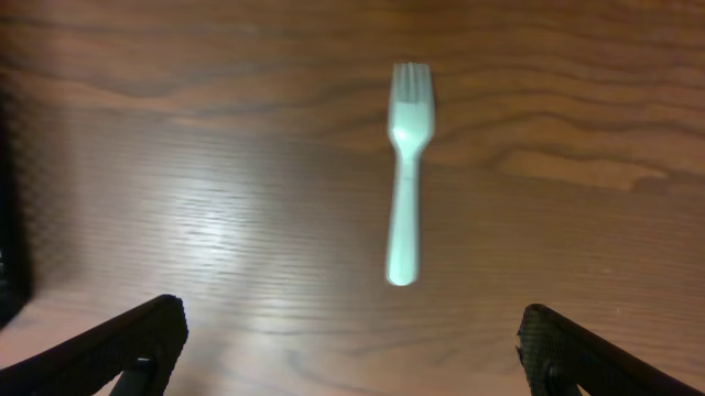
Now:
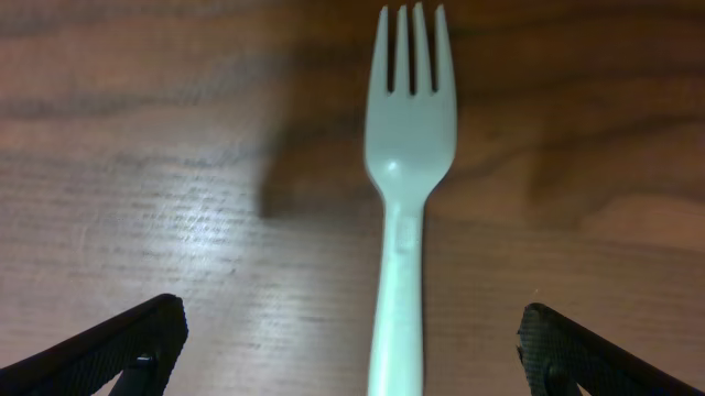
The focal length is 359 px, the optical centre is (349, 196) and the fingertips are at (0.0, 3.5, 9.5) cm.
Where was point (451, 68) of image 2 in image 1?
[431, 92]
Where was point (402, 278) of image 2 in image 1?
[407, 193]
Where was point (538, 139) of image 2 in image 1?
[472, 123]
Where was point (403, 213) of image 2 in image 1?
[408, 158]
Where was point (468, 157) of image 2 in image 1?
[440, 132]
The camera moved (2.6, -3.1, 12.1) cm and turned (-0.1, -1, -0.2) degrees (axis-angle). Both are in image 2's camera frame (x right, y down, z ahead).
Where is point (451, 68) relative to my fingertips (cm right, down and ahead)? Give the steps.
Same point in image 1: (431, 92)
Lens distortion: small, but the parallax is too slight for a reliable depth
Depth by eye ≈ 10.0 cm
Right of the camera = (x - centre x) × depth / focal length = (451 - 349) × 10.0 / 359 = 2.8 cm
Down from the camera = (y - centre y) × depth / focal length = (68 - 196) × 10.0 / 359 = -3.6 cm
From the fingertips = (right, down, depth) - fingertips = (2.8, -3.6, 10.0) - (0.0, 3.5, 9.5) = (2.8, -7.1, 0.5) cm
Between the fingers? no
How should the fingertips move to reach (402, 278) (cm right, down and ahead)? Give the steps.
Same point in image 1: (407, 193)
Lens distortion: small
Corrected for the turn = (407, 193) rotated by (0.1, 1, 0.2) degrees = (413, 193)
Parallax in y = 193 - 278 = -85 px
Pixels from centre = 193 - 196 = -3 px
Depth = (focal length × move down - pixels from centre × move ahead) / parallax = (359 × (-3.1) - (-3) × 12.1) / (-85) = (-1112.9 - (-36.3)) / (-85) = -1076.6 / (-85) = 12.7 cm
Right of the camera = (x - centre x) × depth / focal length = (402 - 349) × 12.7 / 359 = 1.9 cm
Down from the camera = (y - centre y) × depth / focal length = (278 - 196) × 12.7 / 359 = 2.9 cm
From the fingertips = (right, down, depth) - fingertips = (1.9, 2.9, 12.7) - (0.0, 3.5, 9.5) = (1.9, -0.6, 3.2) cm
Between the fingers? no
